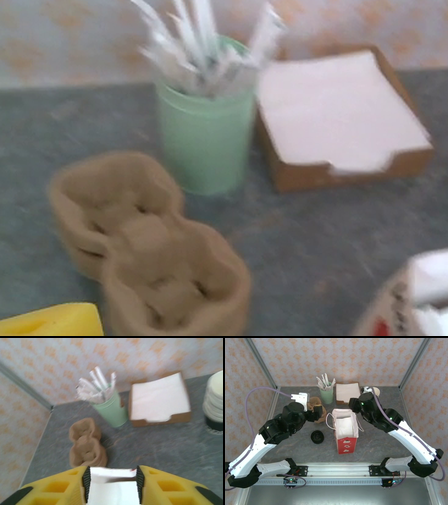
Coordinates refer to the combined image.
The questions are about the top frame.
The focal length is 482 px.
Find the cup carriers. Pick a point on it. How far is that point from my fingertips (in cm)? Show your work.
Where the fingertips would meet: pixel (303, 327), depth ≈ 9.4 cm
Cup carriers: pixel (150, 258), depth ≈ 41.1 cm
Ahead = object depth - fingertip depth = 41.1 - 9.4 = 31.7 cm
Right of the fingertips ≈ -12.6 cm
Down from the fingertips ≈ 5.9 cm
Straight-line distance = √(ahead² + right² + down²) = √(31.7² + (-12.6)² + 5.9²) = 34.6 cm
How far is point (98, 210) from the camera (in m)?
0.471
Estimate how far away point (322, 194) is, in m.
0.605
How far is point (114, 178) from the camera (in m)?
0.476
